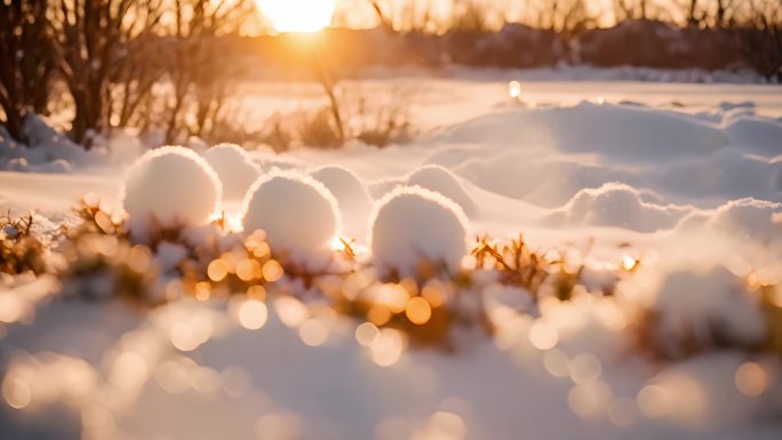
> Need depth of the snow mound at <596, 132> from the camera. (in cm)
It's roughly 244.2 centimeters from the lens.
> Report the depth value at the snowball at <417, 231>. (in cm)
About 94.9 centimeters from the camera.
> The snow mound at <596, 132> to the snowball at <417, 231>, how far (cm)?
Roughly 156.0 centimeters.
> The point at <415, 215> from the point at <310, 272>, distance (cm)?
Around 10.0 centimeters.
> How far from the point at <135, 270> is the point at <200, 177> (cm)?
13.4 centimeters
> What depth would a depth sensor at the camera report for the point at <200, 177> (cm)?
Somewhere near 101.7 centimeters.
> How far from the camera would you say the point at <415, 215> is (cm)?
The point at <415, 215> sits about 95.3 centimeters away.
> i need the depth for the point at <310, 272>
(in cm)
I'd say 96.4 centimeters.
